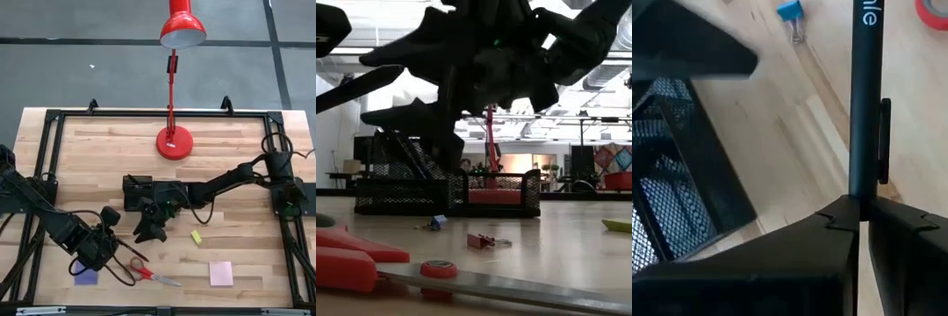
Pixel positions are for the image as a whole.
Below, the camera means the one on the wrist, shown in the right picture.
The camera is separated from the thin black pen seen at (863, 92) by 9.2 centimeters.
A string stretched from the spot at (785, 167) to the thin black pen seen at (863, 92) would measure 12.8 centimeters.
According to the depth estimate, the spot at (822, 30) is 19.3 centimeters from the camera.
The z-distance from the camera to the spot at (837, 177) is 19.4 centimeters.
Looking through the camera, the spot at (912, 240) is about 5.8 centimeters away.
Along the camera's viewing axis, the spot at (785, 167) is 21.4 centimeters out.
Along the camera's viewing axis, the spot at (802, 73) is 20.2 centimeters out.
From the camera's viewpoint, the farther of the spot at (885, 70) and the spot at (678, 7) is the spot at (885, 70).
